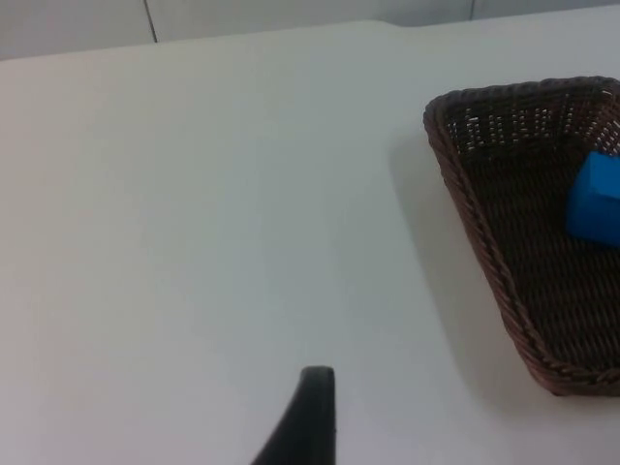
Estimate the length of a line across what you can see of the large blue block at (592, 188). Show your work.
True size ≈ 7.2 cm
Edges: (592, 152), (592, 241)
Size in the image = 241 - 152 = 89 px
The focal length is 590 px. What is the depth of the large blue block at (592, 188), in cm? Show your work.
Depth = focal length × true size / size in the image = 590 × 7.2 / 89 = 47.7 cm
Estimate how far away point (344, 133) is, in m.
0.611
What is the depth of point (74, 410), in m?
0.423
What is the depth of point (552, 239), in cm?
49.9
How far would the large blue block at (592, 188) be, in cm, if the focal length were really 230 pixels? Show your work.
Depth = focal length × true size / size in the image = 230 × 7.2 / 89 = 18.6 cm
